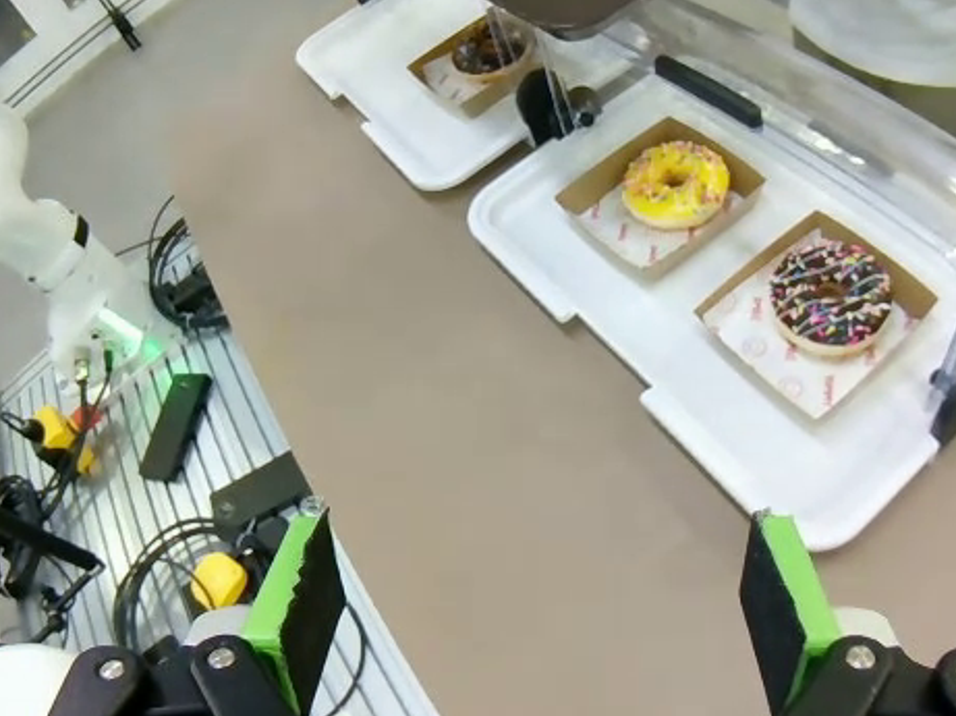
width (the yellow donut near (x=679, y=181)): 4 inches
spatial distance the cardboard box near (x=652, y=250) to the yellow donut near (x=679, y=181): 3 inches
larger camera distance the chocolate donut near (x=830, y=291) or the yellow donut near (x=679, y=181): the yellow donut
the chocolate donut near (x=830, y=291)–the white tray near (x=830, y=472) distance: 5 inches
